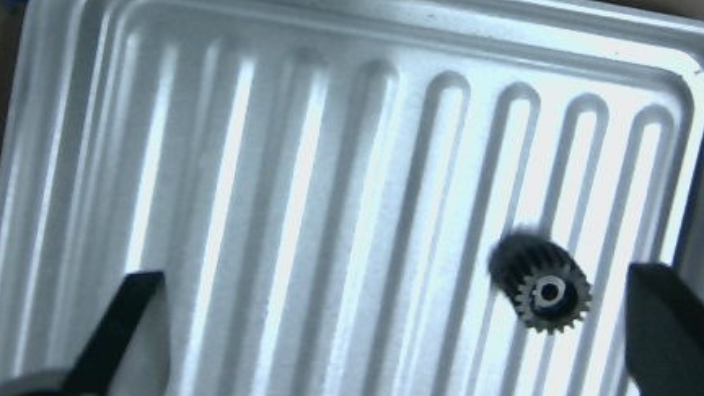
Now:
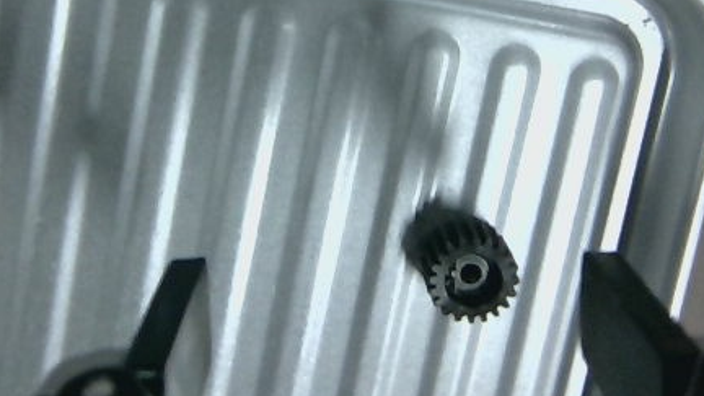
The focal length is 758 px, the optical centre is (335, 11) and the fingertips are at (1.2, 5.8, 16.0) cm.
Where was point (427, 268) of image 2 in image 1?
[512, 287]
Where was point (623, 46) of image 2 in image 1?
[678, 94]
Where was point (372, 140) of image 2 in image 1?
[464, 178]
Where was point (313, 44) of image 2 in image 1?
[415, 96]
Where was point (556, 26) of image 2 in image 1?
[621, 78]
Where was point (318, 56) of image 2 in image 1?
[419, 105]
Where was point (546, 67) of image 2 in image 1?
[613, 113]
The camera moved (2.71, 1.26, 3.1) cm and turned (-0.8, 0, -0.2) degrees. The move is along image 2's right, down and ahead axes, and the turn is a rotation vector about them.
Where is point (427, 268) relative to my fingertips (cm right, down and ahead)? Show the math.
Same point in image 1: (512, 287)
Lens distortion: small
Corrected for the turn = (512, 287) rotated by (0.8, 0, 0.2) degrees = (510, 276)
Shift in x = 510 - 427 = 83 px
Pixels from centre = 510 - 335 = 175 px
Depth = (focal length × move right - pixels from centre × move ahead) / shift = (758 × 2.71 - 175 × 3.1) / 83 = (2054.18 - 542.5) / 83 = 1511.68 / 83 = 18.2 cm
Right of the camera = (x - centre x) × depth / focal length = (427 - 335) × 18.2 / 758 = 2.2 cm
Down from the camera = (y - centre y) × depth / focal length = (268 - 11) × 18.2 / 758 = 6.2 cm
Offset = (right, down, depth) - fingertips = (2.2, 6.2, 18.2) - (1.2, 5.8, 16.0) = (1.0, 0.4, 2.2) cm
Is that point where the fingertips would close? no
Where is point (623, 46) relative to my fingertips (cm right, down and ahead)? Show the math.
Same point in image 1: (678, 94)
Lens distortion: small
Corrected for the turn = (678, 94) rotated by (0.8, 0, 0.2) degrees = (677, 84)
Shift in x = 677 - 623 = 54 px
Pixels from centre = 677 - 335 = 342 px
Depth = (focal length × move right - pixels from centre × move ahead) / shift = (758 × 2.71 - 342 × 3.1) / 54 = (2054.18 - 1060.2) / 54 = 993.98 / 54 = 18.4 cm
Right of the camera = (x - centre x) × depth / focal length = (623 - 335) × 18.4 / 758 = 7.0 cm
Down from the camera = (y - centre y) × depth / focal length = (46 - 11) × 18.4 / 758 = 0.8 cm
Offset = (right, down, depth) - fingertips = (7.0, 0.8, 18.4) - (1.2, 5.8, 16.0) = (5.8, -5.0, 2.4) cm
Is that point where the fingertips would close? no
